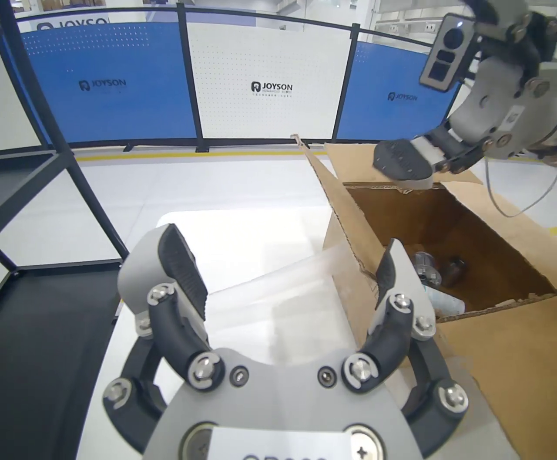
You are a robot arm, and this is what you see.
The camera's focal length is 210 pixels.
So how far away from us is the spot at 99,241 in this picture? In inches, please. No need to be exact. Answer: 46 in.
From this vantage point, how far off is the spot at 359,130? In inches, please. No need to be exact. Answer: 96 in.
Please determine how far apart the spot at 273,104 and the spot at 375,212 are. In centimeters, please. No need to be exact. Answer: 210 cm.
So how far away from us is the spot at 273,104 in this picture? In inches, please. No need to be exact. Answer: 82 in.
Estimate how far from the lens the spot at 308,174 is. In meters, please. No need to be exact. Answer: 1.99 m.
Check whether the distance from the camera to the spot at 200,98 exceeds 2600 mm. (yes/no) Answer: No.
